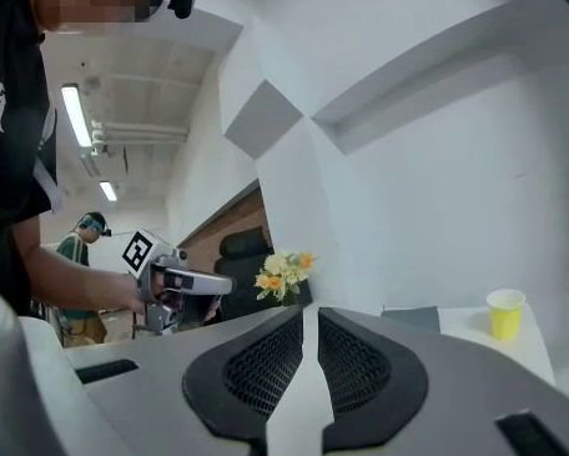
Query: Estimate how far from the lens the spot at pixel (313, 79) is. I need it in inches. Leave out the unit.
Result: 24.1
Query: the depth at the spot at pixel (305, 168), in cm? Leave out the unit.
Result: 69.0
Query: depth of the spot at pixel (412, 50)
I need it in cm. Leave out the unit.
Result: 33.3
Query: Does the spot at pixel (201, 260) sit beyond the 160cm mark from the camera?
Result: Yes.
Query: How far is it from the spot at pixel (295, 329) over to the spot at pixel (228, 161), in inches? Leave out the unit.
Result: 57.1
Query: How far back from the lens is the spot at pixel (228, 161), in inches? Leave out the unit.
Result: 53.9
